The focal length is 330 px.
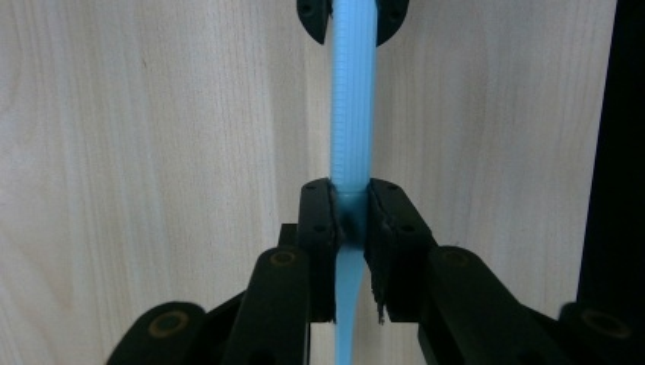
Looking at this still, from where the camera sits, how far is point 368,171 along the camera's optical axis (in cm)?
8.9

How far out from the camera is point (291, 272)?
2.48 inches

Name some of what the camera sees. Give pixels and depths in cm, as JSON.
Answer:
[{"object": "rod", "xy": [352, 114], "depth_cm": 8.3}]

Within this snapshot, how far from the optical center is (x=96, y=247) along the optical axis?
152 mm

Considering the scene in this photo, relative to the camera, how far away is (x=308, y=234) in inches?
2.83

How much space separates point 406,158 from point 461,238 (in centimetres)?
4.5

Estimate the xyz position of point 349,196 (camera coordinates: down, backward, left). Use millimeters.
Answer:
(4, -88, -7)

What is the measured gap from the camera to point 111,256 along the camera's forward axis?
153 mm

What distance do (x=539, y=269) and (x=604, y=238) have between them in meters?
0.034

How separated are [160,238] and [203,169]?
3.9 centimetres

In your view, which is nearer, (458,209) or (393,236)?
(393,236)

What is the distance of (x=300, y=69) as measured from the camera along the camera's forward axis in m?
0.137

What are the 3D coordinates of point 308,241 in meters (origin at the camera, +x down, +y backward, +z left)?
(0.012, -0.070, 0.003)

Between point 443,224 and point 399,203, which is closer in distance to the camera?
point 399,203

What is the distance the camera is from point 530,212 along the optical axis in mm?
149

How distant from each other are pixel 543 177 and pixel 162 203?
6.72 inches

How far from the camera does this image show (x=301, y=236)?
0.072 m
